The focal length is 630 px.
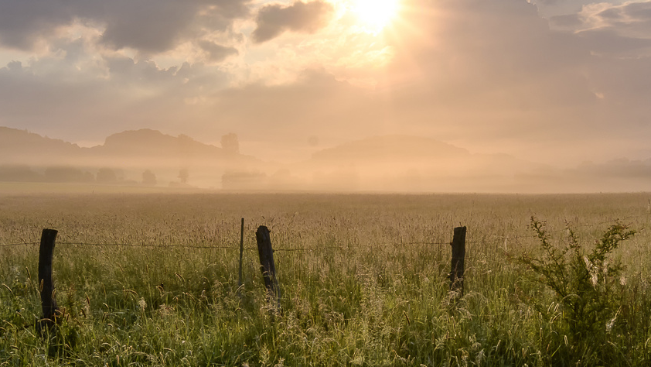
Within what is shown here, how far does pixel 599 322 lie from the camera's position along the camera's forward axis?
677cm

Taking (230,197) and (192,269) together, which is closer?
(192,269)

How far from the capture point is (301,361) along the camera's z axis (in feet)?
20.7

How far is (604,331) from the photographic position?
6682mm

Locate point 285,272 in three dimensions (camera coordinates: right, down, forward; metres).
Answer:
(-0.65, 1.52, 11.14)

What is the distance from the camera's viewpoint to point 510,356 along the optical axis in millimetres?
6702

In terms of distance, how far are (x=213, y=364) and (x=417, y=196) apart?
177ft

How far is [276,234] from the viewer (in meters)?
16.5

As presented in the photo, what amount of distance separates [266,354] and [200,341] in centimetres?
107

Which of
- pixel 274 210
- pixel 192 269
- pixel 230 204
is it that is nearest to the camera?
pixel 192 269

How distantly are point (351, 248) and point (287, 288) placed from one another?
380 centimetres

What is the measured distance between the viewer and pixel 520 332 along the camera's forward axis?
22.8ft

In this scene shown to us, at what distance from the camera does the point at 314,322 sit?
7756 millimetres

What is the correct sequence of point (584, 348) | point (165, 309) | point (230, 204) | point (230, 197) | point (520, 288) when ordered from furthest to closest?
point (230, 197), point (230, 204), point (520, 288), point (165, 309), point (584, 348)

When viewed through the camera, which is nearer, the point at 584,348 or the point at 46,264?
the point at 584,348

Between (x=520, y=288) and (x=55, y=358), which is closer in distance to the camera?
(x=55, y=358)

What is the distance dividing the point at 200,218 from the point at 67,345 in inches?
673

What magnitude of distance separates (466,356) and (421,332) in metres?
1.19

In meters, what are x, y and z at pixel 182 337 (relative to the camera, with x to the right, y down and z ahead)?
(-1.57, 1.68, 7.26)

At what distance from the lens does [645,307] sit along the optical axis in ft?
27.1

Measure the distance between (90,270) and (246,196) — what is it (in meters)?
51.9

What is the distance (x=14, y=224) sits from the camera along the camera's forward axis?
82.4ft

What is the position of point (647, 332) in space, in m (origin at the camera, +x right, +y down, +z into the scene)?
(3.73, 1.70, 7.19)
